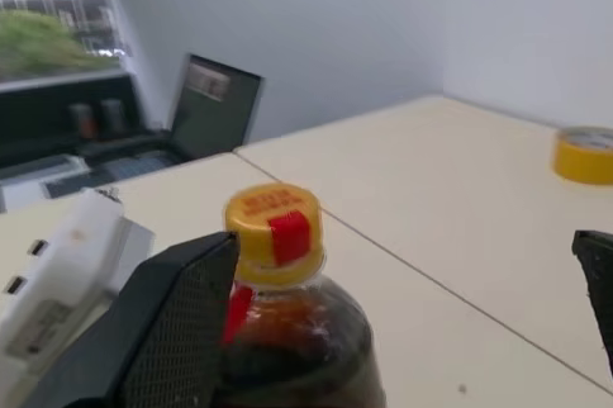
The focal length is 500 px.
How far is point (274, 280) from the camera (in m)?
0.139
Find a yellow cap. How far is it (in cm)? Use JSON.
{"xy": [276, 223], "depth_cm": 13.1}
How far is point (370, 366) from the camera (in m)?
0.165
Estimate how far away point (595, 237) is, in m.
0.095
